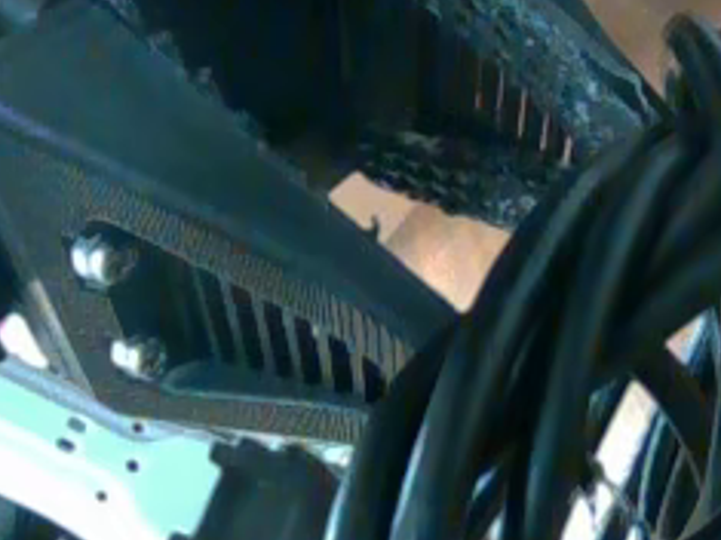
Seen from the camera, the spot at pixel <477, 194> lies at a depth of 16.2cm.
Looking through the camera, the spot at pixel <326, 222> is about 11.0cm away.
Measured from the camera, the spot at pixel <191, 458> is 44.3cm away.
